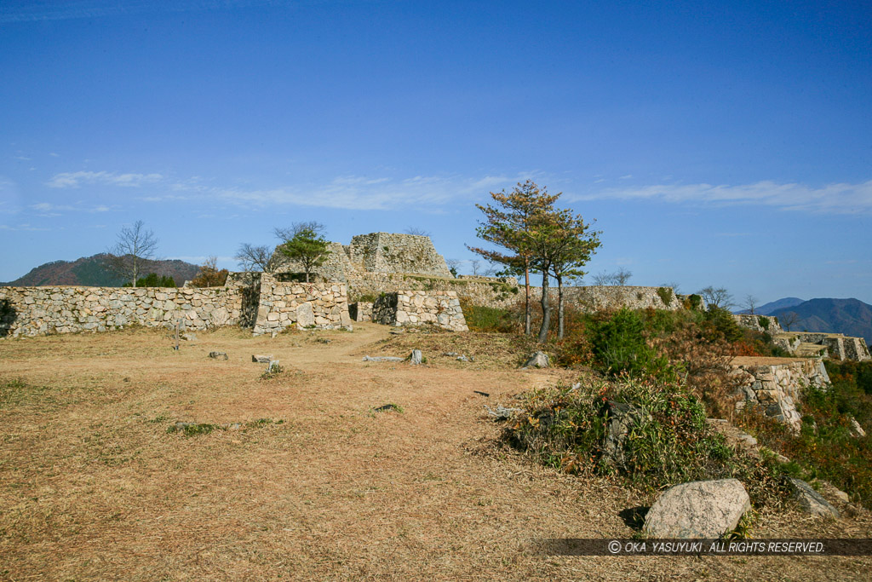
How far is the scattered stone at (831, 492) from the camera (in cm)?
517.6
